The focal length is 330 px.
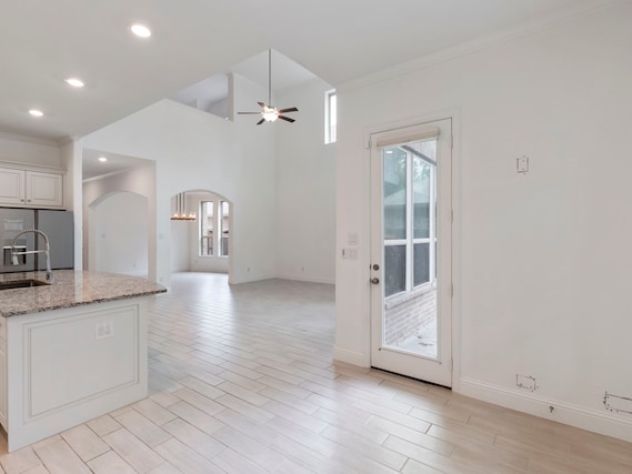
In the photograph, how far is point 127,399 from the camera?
2.72 m

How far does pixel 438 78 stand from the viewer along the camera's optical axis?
9.25ft

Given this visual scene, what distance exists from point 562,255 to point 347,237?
184cm

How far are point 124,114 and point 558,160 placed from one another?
460 centimetres

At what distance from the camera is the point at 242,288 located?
833 centimetres

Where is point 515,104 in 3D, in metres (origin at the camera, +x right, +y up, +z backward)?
(1.52, 1.00, -2.45)

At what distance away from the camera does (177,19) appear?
2.37 meters

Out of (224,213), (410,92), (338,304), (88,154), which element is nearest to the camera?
(410,92)

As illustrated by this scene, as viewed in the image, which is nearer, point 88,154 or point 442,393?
point 442,393

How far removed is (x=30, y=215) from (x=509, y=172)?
228 inches

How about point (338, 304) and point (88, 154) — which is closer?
point (338, 304)

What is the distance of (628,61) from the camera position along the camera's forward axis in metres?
2.05

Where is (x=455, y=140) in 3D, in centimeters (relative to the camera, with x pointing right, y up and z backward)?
(117, 81, -272)

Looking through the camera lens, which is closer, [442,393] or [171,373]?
[442,393]

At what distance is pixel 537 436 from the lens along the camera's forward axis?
84.7 inches

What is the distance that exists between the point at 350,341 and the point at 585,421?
1.93 metres

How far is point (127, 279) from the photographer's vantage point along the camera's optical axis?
10.9 ft

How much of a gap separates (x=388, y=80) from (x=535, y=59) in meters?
1.20

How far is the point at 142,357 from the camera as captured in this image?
281cm

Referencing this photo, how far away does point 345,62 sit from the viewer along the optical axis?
2.99m

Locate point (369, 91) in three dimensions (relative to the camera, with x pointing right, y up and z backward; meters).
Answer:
(0.53, 1.44, -3.26)

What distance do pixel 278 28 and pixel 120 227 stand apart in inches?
423

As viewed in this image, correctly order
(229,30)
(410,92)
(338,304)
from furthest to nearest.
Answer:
(338,304) > (410,92) > (229,30)
